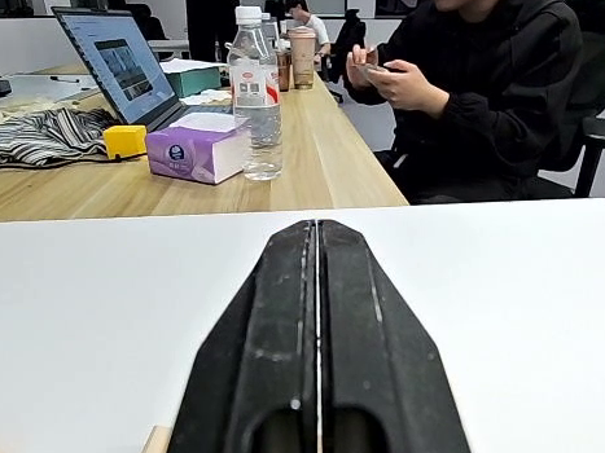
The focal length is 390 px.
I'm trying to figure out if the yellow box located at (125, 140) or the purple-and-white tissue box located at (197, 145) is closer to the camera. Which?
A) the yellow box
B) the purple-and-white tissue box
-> B
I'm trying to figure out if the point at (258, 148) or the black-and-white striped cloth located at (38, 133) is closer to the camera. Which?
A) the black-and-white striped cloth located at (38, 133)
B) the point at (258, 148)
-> B
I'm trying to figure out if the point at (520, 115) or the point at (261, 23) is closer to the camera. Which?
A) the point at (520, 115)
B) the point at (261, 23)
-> B
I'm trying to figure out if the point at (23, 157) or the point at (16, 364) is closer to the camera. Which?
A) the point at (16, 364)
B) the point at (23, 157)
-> A
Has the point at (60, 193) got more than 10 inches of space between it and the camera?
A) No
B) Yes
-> B
